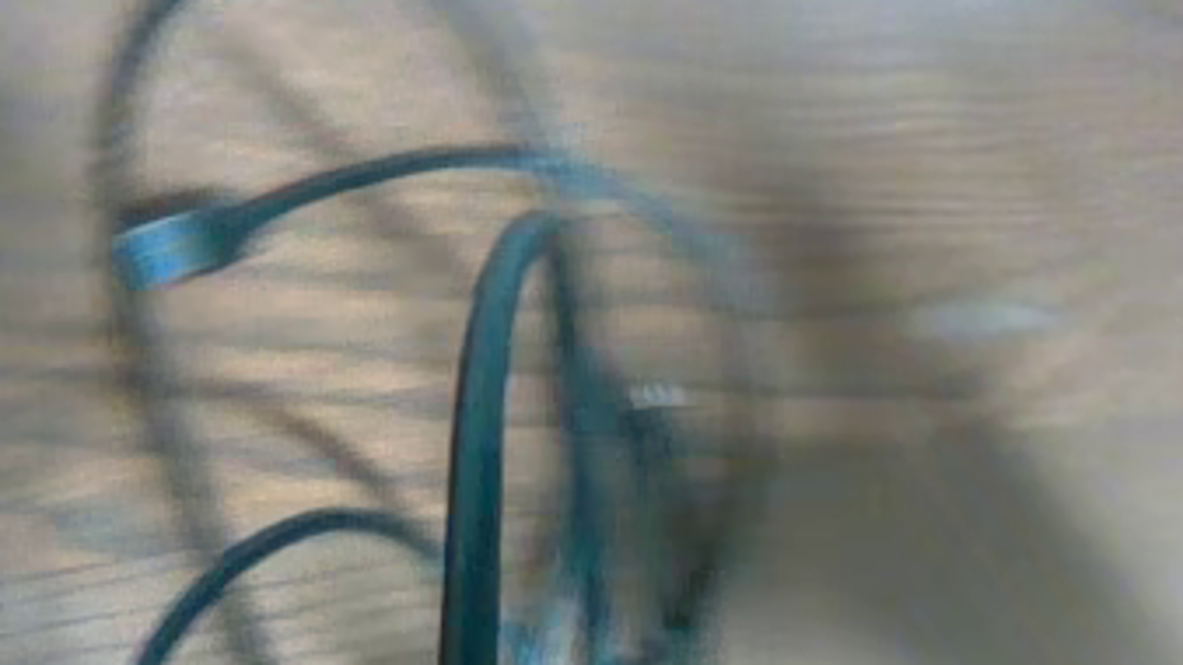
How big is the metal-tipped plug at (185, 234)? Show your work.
True size ≈ 3.0 cm
Edges: (112, 253), (241, 220)
Size in pixels = √((241 − 112)² + (253 − 220)²) = 133 px
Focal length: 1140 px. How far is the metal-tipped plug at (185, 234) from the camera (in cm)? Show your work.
Distance from the camera = focal length × true size ÷ size in pixels = 1140 × 3.0 ÷ 133 = 25.7 cm
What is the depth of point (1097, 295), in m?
0.480
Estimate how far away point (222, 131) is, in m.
0.263
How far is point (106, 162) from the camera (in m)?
0.246
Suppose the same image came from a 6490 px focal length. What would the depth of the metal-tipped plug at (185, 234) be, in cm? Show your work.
Distance from the camera = focal length × true size ÷ size in pixels = 6490 × 3.0 ÷ 133 = 146.4 cm
